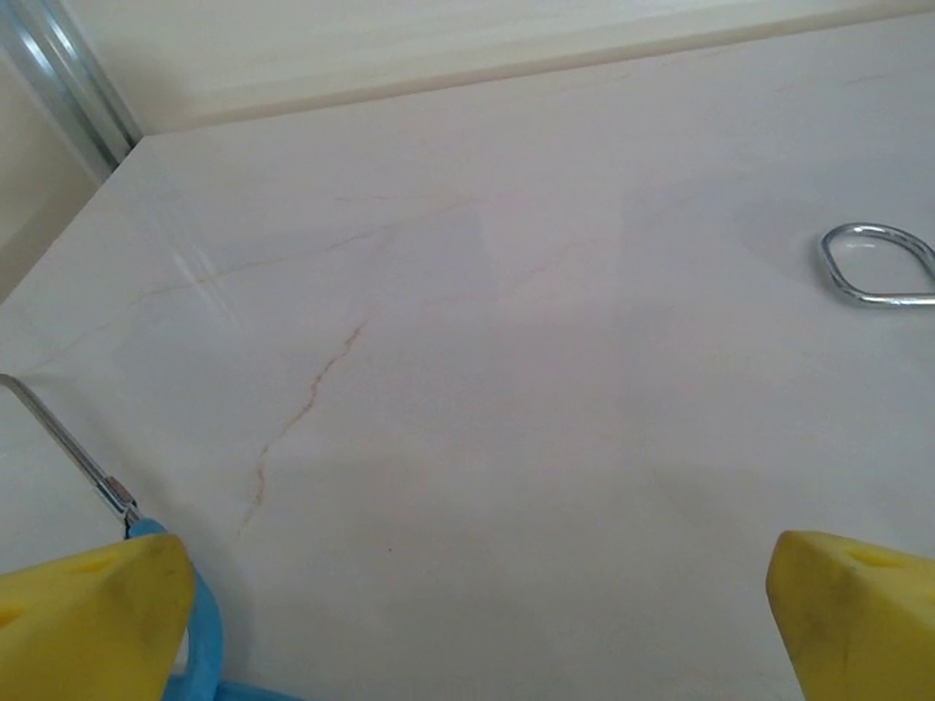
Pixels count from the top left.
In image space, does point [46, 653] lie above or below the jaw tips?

below

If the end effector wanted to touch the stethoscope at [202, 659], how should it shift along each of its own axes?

7.0 cm to the left, 6.3 cm down and 2.7 cm forward

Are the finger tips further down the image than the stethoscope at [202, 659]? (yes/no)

no

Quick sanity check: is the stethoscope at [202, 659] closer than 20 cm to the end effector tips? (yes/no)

yes

